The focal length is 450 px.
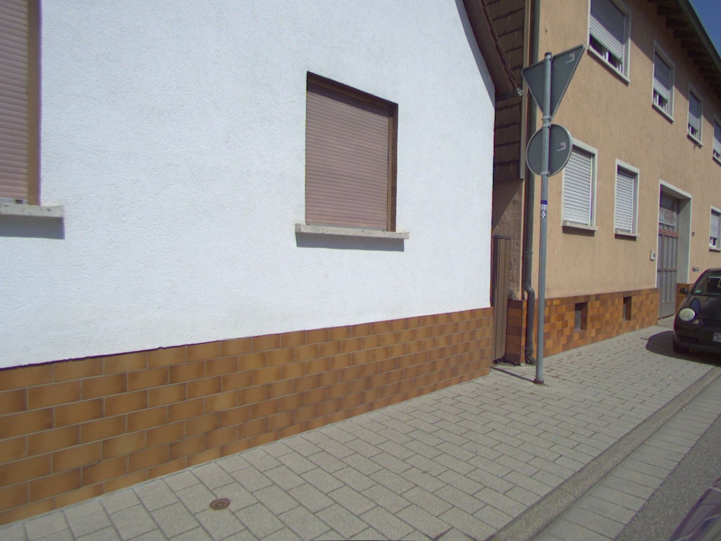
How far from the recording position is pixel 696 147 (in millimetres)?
12832

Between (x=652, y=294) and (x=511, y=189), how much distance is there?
612 cm

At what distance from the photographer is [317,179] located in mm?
3795

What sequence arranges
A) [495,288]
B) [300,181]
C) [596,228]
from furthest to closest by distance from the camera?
[596,228]
[495,288]
[300,181]

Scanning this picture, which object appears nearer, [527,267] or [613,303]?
[527,267]

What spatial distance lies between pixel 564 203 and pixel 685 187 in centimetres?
753

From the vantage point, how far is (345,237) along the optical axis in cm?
395

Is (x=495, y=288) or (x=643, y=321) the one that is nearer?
(x=495, y=288)

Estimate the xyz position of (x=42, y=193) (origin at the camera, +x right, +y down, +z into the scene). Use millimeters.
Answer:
(-1740, -404, 2458)

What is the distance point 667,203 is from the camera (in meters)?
11.8

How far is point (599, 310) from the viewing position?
791 cm

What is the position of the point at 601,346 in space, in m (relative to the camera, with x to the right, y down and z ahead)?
(4.01, 1.22, 7.44)

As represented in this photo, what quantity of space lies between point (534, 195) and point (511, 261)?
921mm

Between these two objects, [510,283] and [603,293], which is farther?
[603,293]

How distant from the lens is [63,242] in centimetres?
252

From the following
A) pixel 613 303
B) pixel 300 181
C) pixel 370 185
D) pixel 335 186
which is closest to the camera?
pixel 300 181

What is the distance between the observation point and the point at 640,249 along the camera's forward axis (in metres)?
9.66

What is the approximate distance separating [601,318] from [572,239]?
1787mm

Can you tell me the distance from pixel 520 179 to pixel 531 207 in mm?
422

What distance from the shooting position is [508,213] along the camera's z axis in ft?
20.9

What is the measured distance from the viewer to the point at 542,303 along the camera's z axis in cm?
645

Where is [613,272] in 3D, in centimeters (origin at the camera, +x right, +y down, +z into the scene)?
(487, 3, 860)

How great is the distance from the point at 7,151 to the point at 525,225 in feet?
18.6
